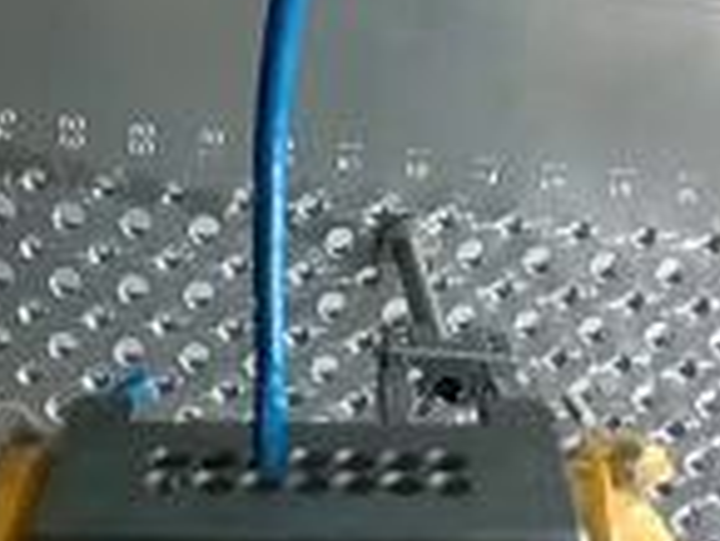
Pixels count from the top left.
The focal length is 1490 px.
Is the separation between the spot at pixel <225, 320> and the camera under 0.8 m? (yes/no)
yes
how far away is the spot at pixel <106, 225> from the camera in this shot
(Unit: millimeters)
468 mm
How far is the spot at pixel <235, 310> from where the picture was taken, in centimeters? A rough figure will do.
48 cm
